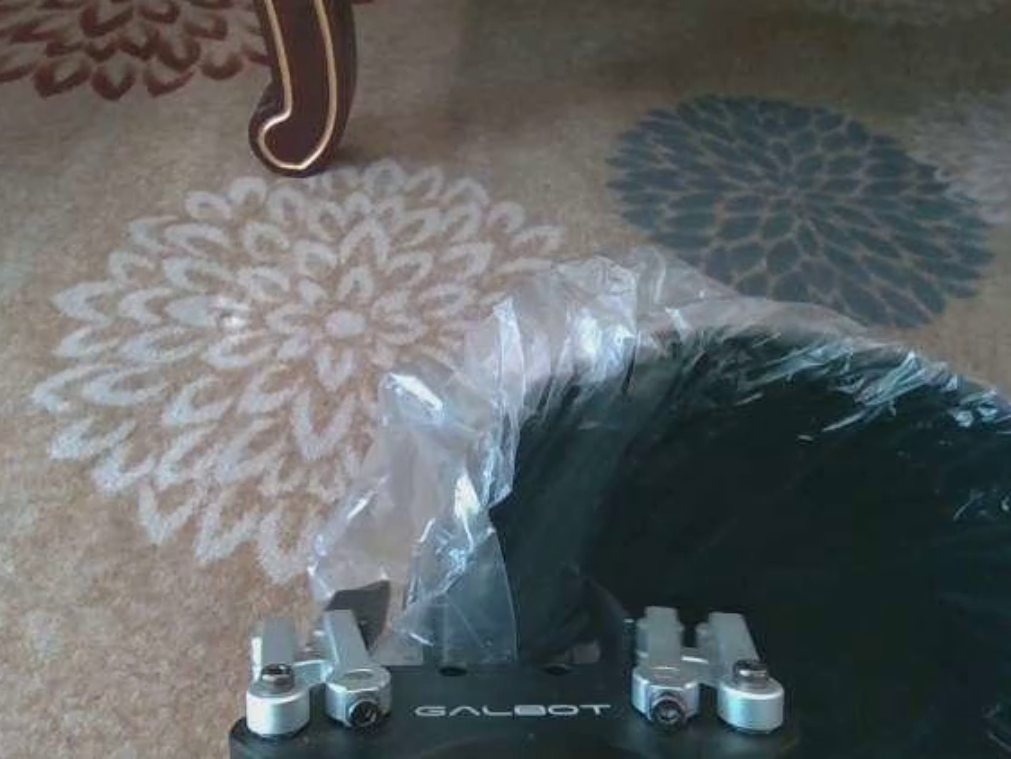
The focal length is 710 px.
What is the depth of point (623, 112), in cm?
77.9
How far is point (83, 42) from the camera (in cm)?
79.0
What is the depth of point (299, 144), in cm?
65.4
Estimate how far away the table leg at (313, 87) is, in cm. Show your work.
Real size ≈ 7.4 cm
Opposite edges: (269, 85), (353, 90)
Size in pixels = sqrt((353 - 269)^2 + (90 - 85)^2) = 84 px
Distance = focal length * real size / size in pixels = 710 * 7.4 / 84 = 62.5 cm
